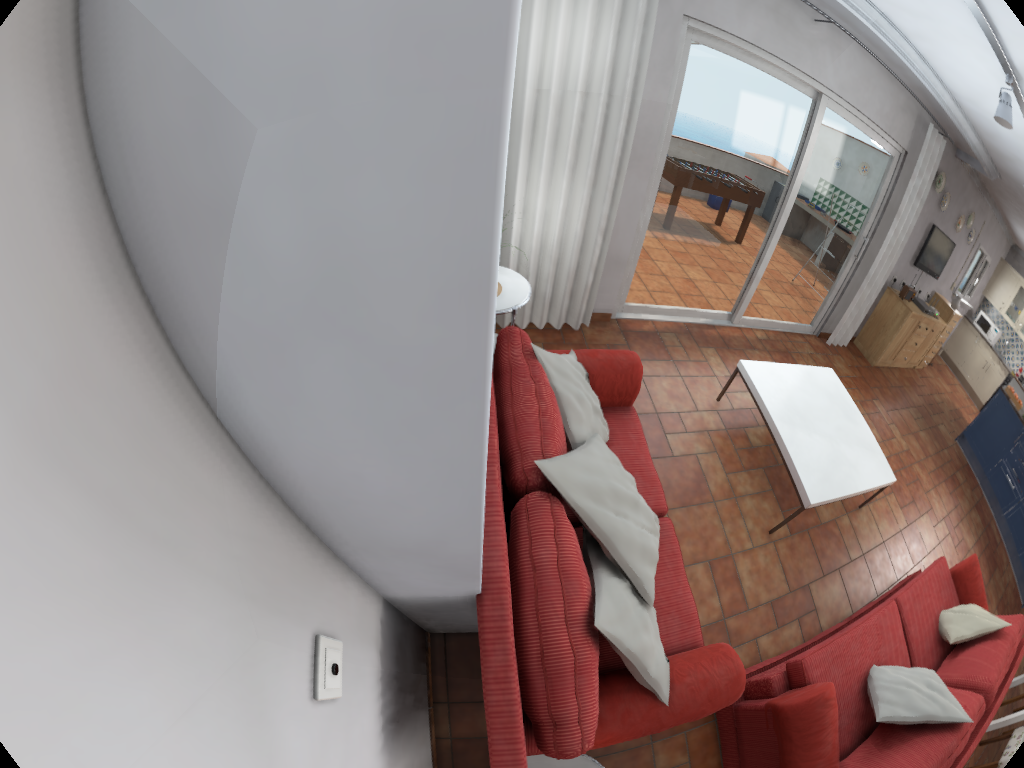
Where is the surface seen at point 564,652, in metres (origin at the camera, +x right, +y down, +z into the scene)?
(0.097, 0.494, 0.566)

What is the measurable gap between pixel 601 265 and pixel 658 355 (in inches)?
28.86

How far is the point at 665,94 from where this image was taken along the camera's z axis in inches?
57.79

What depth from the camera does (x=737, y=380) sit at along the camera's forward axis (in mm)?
2322

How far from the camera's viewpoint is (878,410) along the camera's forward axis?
226.7 cm

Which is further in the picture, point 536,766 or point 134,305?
point 536,766

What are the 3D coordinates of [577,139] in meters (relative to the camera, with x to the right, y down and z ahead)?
(0.331, -1.235, 1.606)

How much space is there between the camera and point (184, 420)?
0.574 ft

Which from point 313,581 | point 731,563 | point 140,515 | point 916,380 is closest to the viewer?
point 140,515

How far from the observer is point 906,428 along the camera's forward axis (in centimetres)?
214.2

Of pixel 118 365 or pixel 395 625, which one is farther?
pixel 395 625

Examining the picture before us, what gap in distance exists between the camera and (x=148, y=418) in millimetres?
141

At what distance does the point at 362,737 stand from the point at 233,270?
24.93 inches

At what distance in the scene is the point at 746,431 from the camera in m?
2.01

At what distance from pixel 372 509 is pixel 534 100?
186.7 cm

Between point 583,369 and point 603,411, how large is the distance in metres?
0.24

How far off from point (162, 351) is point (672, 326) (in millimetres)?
2924

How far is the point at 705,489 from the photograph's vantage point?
5.647 ft

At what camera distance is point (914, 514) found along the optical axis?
1534 mm

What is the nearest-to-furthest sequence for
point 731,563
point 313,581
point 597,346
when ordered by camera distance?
point 313,581, point 731,563, point 597,346

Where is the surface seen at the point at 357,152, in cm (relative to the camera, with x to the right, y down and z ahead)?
(-5.7, -8.5, 11.2)

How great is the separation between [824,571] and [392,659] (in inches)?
83.57

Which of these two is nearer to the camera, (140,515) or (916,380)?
(140,515)
